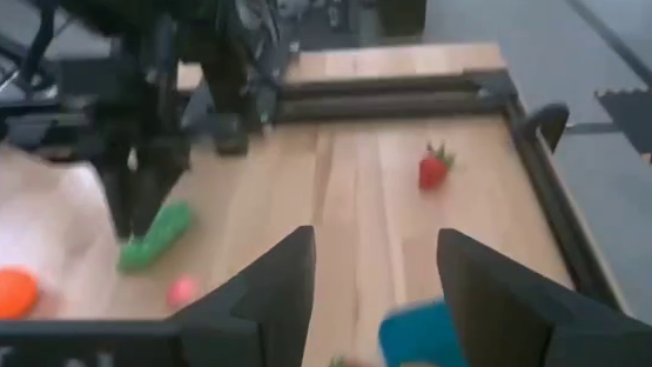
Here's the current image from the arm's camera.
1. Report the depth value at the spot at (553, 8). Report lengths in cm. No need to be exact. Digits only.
240
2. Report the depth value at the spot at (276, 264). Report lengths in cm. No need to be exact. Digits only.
8
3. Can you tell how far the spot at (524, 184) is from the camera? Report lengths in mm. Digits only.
405
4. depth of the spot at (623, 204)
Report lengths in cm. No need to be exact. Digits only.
135
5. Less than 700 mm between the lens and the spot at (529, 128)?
yes
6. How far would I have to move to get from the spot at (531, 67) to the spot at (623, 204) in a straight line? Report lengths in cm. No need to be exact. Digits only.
93
